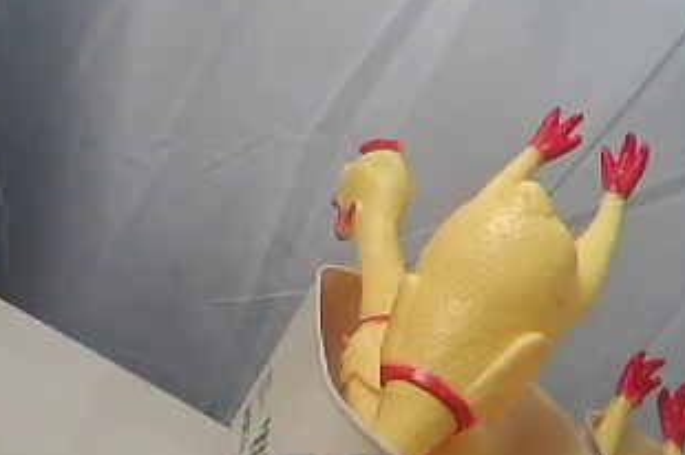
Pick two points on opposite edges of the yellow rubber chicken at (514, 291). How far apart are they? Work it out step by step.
Real size ~ 8.1 cm
Edge pixels: (438, 232), (565, 332)
Size in the image = sqrt((565 - 438)**2 + (332 - 232)**2) = 162 px
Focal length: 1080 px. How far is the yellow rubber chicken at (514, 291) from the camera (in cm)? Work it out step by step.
Depth = focal length * real size / size in the image = 1080 * 8.1 / 162 = 54.0 cm
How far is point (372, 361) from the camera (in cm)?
56.9
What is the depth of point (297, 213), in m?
0.84
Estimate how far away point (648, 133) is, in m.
0.81
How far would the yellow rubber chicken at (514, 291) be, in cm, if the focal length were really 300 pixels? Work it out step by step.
Depth = focal length * real size / size in the image = 300 * 8.1 / 162 = 15.0 cm
